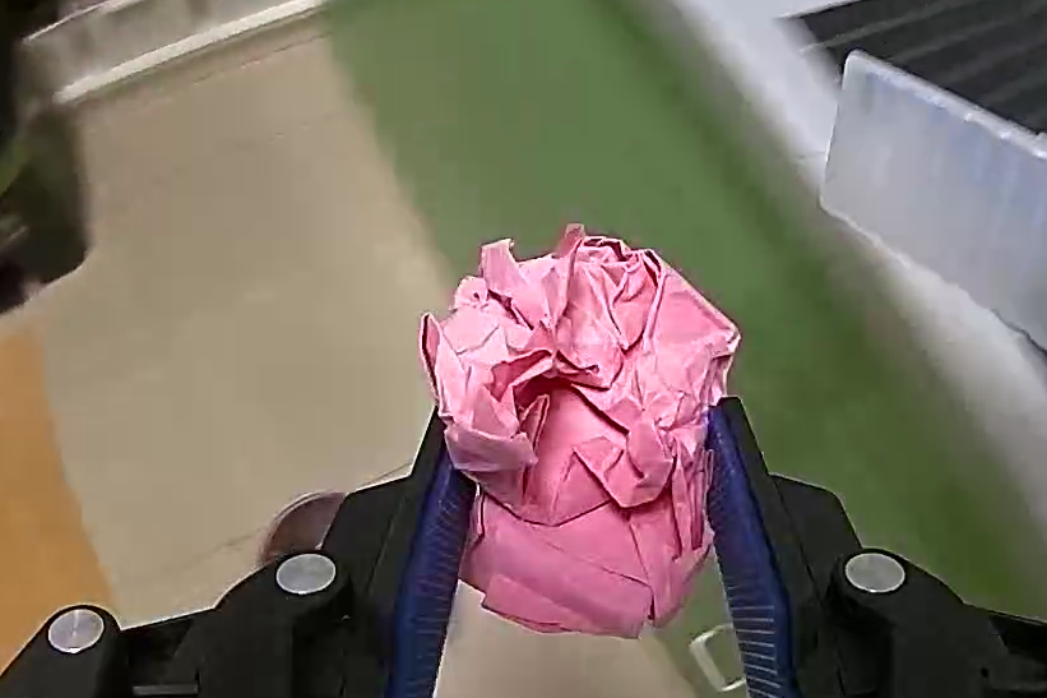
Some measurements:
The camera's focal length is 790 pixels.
(1) Whats the length of the pink paper at (577, 369)
Solution: 6.1 centimeters
(2) Which of the pink paper at (577, 369) and the white plastic box at (973, 195) is the camera farther from?
Solution: the white plastic box
